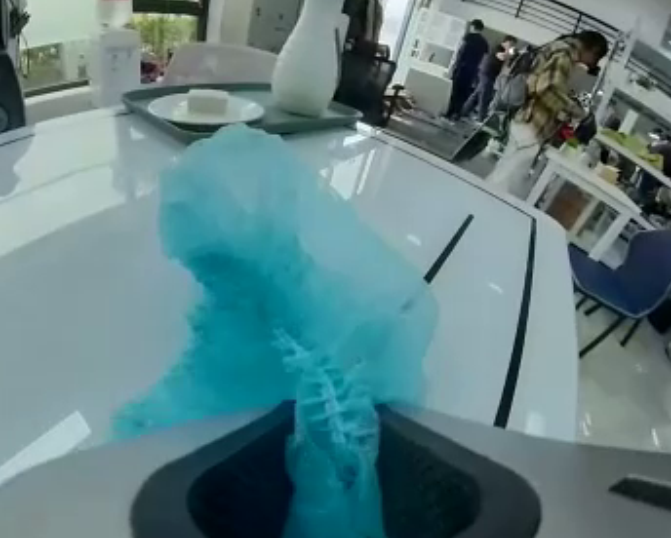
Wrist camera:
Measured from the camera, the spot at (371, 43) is 94.4 inches away.
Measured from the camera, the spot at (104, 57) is 54.9 inches away.
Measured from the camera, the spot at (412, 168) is 14.8 inches away.
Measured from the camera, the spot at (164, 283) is 6.0 inches away.
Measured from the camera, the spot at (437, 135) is 124.9 inches away.
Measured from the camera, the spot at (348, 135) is 16.6 inches away.
